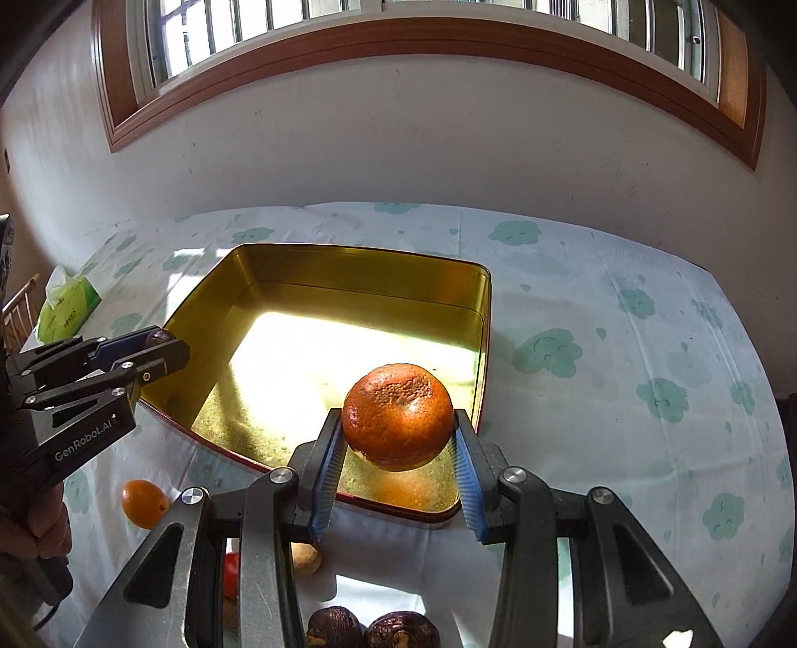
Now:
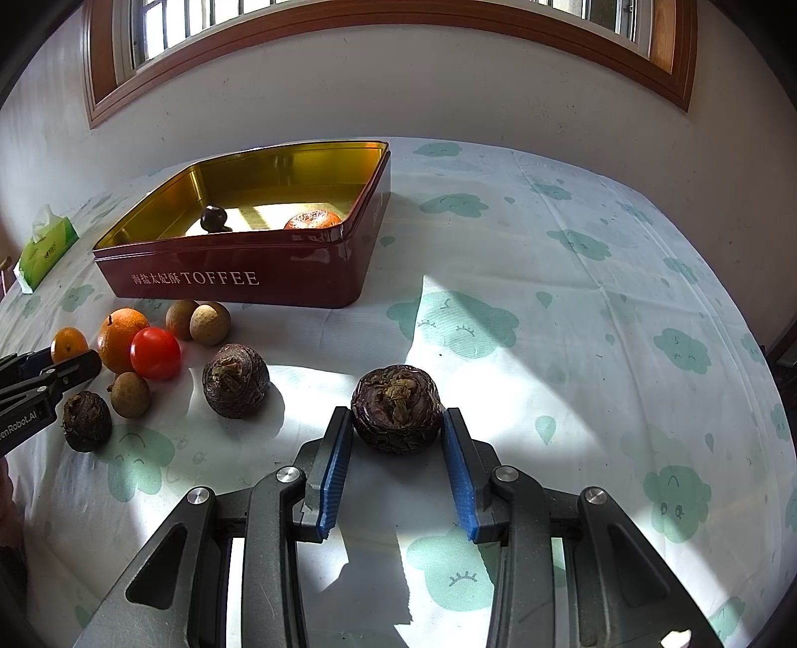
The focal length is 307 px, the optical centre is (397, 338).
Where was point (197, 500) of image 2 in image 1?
on the gripper
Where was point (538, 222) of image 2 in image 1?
[628, 371]
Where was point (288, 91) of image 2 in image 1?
[332, 130]
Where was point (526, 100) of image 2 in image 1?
[600, 156]
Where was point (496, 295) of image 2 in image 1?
hidden
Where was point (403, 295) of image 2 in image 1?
hidden
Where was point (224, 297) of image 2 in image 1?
hidden
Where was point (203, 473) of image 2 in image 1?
out of view
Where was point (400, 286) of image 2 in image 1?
hidden
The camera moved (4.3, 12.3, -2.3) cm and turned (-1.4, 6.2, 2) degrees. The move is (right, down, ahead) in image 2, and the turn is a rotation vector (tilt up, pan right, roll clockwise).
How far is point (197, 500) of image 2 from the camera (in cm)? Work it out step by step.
Same point in image 1: it moves with the camera, so can't triangulate
Estimated depth ≈ 5.8 cm
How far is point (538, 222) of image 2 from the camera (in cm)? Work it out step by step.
Same point in image 1: (628, 371)
Lens distortion: too large to triangulate
Estimated depth ≈ 24.8 cm
